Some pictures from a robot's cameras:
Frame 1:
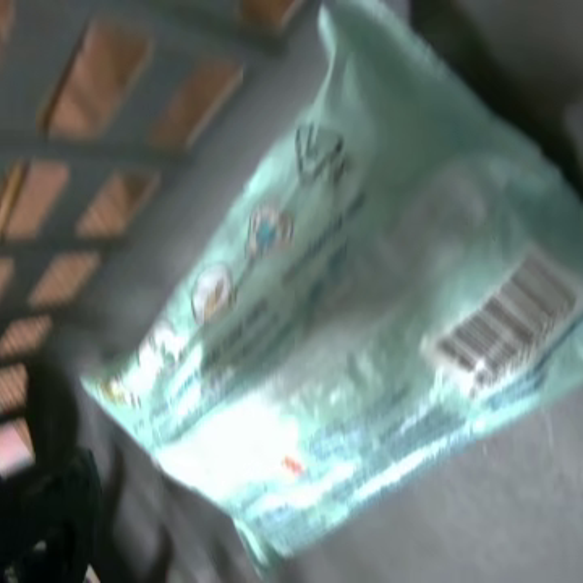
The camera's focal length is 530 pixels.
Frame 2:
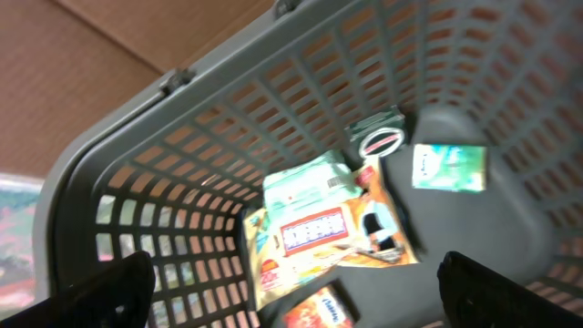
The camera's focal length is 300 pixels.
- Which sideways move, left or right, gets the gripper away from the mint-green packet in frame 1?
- left
